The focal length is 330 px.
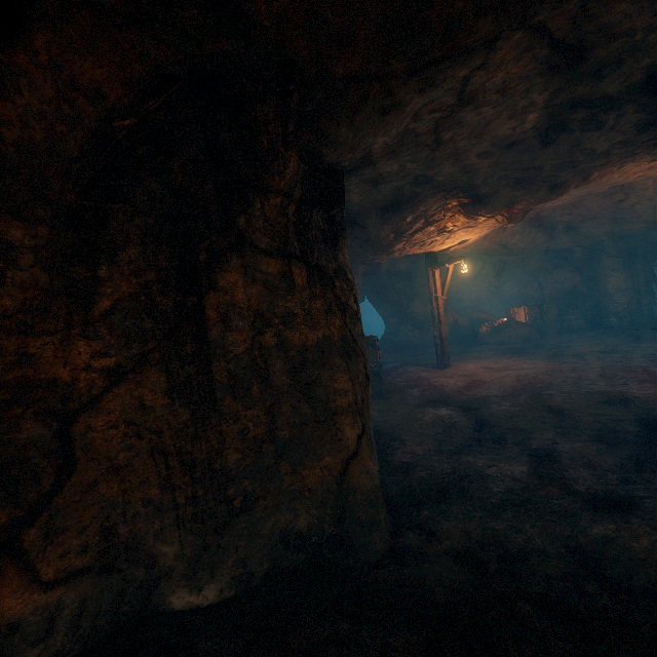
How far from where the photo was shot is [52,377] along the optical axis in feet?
7.67

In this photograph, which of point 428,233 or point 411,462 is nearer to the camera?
point 411,462

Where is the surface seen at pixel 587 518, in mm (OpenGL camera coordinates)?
(2799, -2056, -3547)

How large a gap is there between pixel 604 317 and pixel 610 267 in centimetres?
293

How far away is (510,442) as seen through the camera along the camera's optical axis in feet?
18.9

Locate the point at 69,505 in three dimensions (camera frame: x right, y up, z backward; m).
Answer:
(-2.01, -1.37, -2.54)

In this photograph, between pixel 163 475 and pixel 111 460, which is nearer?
pixel 111 460

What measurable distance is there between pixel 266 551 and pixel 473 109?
6.18 meters

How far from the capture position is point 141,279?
2.79 meters

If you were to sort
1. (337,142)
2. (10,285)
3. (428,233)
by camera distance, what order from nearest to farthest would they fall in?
(10,285)
(337,142)
(428,233)

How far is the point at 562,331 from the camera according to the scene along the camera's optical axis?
19734 millimetres

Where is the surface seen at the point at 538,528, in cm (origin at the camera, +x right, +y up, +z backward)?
(225, -214, -352)

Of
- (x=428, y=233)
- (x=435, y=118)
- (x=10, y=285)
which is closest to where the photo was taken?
(x=10, y=285)

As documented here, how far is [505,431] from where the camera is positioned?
6.20m

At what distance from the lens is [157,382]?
2.92 m

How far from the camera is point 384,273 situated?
62.1 ft

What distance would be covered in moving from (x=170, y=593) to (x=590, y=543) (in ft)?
13.3

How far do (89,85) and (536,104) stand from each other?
5548 millimetres

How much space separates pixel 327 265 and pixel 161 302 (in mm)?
1941

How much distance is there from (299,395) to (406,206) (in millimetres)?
6348

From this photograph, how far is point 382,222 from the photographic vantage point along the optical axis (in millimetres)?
8711

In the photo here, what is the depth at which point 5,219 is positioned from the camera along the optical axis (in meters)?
2.01
